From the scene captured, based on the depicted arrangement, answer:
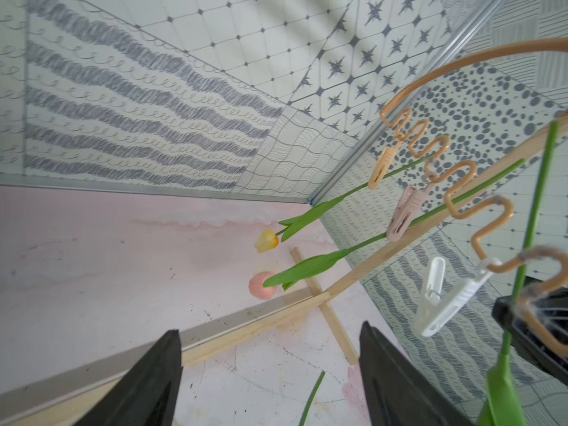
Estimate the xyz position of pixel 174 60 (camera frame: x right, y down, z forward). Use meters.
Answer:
(-0.169, -0.219, 0.355)

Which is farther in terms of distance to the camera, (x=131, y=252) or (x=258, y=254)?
(x=258, y=254)

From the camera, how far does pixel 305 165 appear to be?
767 mm

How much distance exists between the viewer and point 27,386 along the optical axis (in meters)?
0.236

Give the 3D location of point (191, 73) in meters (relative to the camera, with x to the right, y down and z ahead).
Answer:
(-0.152, -0.214, 0.380)

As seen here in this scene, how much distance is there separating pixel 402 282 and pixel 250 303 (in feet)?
1.726

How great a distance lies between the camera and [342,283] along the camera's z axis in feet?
1.788

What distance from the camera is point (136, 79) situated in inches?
13.65

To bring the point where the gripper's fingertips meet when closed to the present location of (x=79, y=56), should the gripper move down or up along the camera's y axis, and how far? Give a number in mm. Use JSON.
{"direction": "up", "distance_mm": 240}

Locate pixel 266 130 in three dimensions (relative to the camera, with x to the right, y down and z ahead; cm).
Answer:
(-4.3, -18.4, 56.2)

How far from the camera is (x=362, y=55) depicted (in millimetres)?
547

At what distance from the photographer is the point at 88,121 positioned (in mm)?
354

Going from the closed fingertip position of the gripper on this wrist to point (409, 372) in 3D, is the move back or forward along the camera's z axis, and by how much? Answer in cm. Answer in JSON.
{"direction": "back", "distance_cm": 2.3}

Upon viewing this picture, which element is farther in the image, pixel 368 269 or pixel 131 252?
pixel 368 269

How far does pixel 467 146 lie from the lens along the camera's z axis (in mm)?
656

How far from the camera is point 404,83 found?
0.710 meters

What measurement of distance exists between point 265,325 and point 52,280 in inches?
12.03

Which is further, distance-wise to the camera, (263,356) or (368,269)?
(368,269)

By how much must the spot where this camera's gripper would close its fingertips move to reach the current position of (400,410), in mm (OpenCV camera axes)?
(40, 7, -22)

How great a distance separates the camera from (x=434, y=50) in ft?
2.188

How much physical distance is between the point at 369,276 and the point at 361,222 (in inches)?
6.77

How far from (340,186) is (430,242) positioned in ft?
1.084

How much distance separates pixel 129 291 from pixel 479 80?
0.904 metres

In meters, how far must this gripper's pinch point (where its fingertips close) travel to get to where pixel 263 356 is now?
0.374

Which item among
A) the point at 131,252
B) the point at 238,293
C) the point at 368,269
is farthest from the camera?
the point at 368,269

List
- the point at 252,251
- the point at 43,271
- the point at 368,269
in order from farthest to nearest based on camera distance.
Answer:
the point at 252,251
the point at 368,269
the point at 43,271

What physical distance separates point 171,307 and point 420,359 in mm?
732
